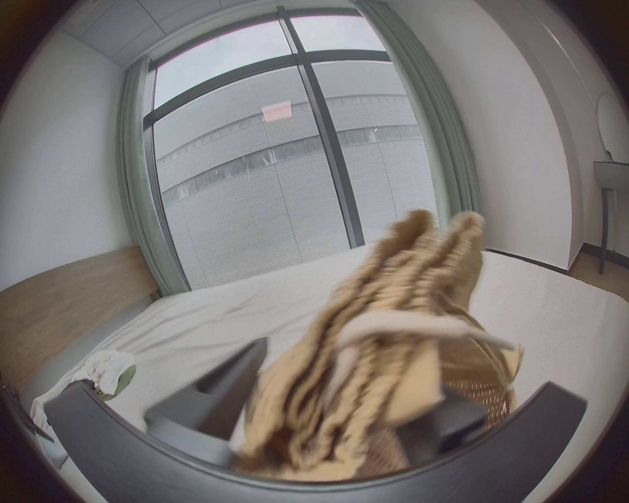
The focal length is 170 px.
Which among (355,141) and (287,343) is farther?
(355,141)

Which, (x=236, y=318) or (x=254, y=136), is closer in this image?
(x=236, y=318)

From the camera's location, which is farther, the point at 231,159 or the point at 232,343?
the point at 231,159

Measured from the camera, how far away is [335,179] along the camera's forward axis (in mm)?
1078

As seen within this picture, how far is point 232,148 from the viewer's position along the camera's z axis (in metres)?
1.043

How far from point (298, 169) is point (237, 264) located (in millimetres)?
807

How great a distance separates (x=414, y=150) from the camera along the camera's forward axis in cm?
101.6

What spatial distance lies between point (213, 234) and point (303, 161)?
0.845 m

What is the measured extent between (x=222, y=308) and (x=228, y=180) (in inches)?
35.26

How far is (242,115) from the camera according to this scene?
0.991m

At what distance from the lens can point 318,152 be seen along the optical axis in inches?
43.58

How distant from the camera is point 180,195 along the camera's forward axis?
1073 millimetres

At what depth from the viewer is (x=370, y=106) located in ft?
3.109

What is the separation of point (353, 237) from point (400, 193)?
1.532 ft

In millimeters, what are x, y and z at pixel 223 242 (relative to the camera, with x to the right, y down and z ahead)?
(-667, -71, 1155)

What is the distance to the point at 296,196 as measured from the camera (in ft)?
3.779

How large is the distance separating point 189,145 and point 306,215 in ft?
3.601

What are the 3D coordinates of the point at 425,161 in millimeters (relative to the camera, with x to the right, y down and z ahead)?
(834, -679, 1032)

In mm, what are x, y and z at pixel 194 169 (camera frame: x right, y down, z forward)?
(-906, -625, 1046)

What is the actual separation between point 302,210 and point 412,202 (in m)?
0.798

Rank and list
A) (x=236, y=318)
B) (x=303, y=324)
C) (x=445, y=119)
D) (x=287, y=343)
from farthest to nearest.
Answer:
1. (x=445, y=119)
2. (x=236, y=318)
3. (x=303, y=324)
4. (x=287, y=343)

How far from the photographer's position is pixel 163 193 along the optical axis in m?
1.054

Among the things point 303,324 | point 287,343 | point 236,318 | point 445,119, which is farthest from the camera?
point 445,119
